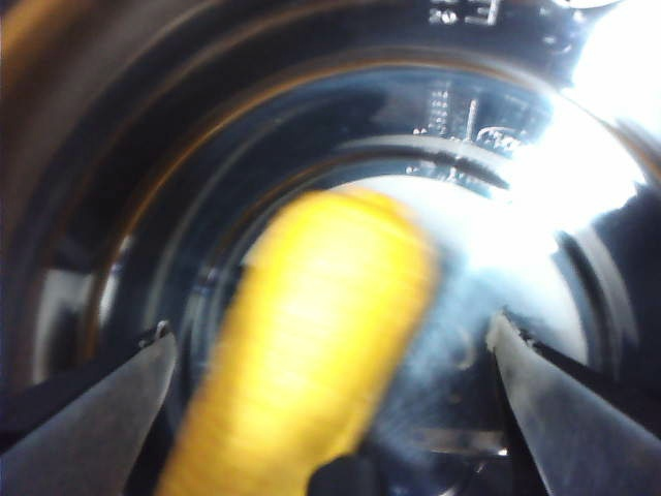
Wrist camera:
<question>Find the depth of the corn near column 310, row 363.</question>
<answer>11.4 cm.</answer>
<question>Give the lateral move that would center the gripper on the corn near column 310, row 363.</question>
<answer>0.7 cm left.</answer>
